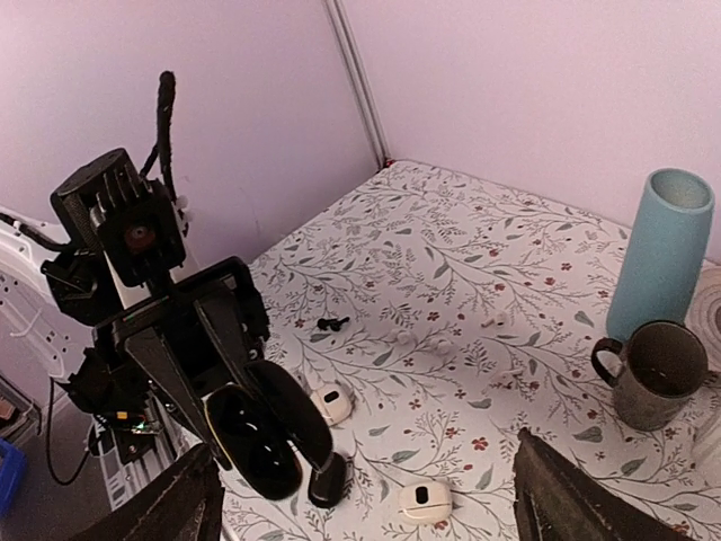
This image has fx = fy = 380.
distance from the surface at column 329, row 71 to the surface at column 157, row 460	32.3 in.
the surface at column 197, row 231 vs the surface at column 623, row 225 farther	The surface at column 197, row 231.
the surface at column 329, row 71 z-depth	30.8 in.
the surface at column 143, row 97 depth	22.2 in.
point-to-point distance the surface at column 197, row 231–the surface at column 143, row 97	11.4 in.
